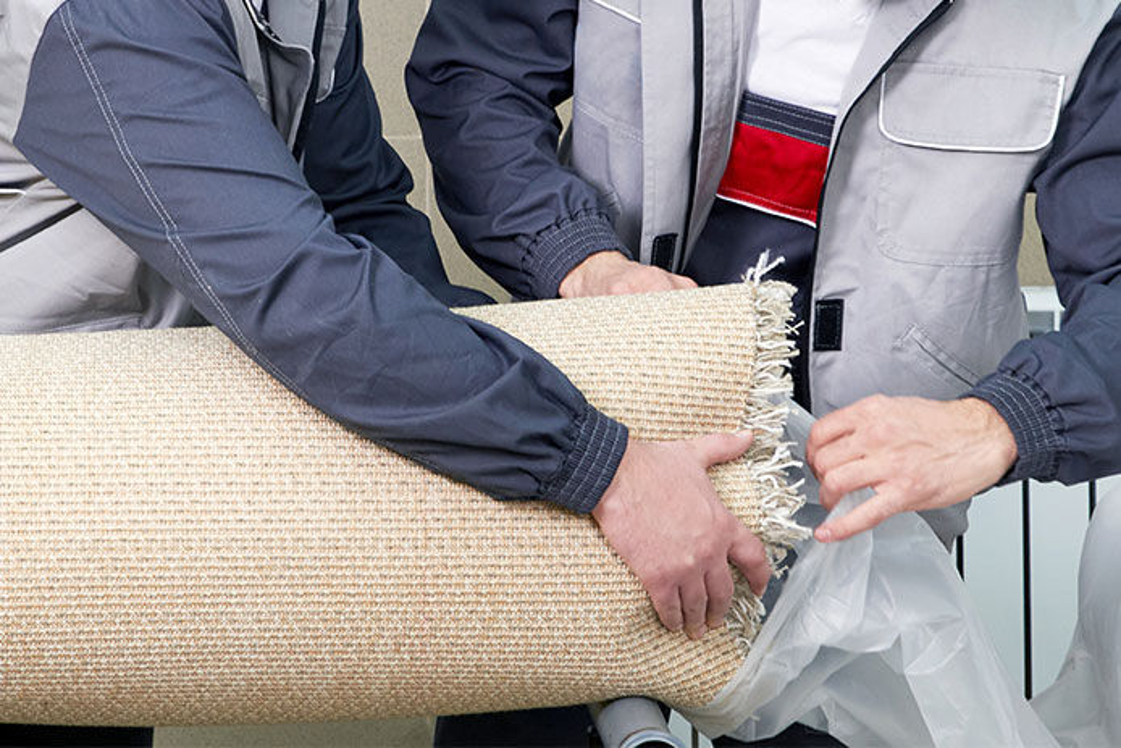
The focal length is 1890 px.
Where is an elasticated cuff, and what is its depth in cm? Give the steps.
Position in the image: (588, 462)
Edge pixels: (567, 508), (611, 419)
Size in pixels = √((611 − 567)² + (508 − 419)²) = 99 px
True size ≈ 6.9 cm
Distance = focal length × true size ÷ size in pixels = 1890 × 6.9 ÷ 99 = 131.7 cm
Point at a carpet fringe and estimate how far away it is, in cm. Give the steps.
Position in the image: (768, 440)
Edge pixels: (745, 653), (777, 259)
Size in pixels = √((777 − 745)² + (653 − 259)²) = 395 px
True size ≈ 28.9 cm
Distance = focal length × true size ÷ size in pixels = 1890 × 28.9 ÷ 395 = 138.3 cm
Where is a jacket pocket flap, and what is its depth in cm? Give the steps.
Position in the image: (969, 107)
Edge pixels: (881, 104), (1058, 110)
Size in pixels = √((1058 − 881)² + (110 − 104)²) = 177 px
True size ≈ 14.6 cm
Distance = focal length × true size ÷ size in pixels = 1890 × 14.6 ÷ 177 = 155.9 cm
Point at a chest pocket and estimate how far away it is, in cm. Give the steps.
Position in the image: (960, 159)
Edge pixels: (919, 262), (995, 68)
Size in pixels = √((995 − 919)² + (262 − 68)²) = 208 px
True size ≈ 17.2 cm
Distance = focal length × true size ÷ size in pixels = 1890 × 17.2 ÷ 208 = 156.3 cm
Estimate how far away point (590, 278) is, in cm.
158.5
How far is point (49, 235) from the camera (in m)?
1.406
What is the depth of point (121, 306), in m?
1.474
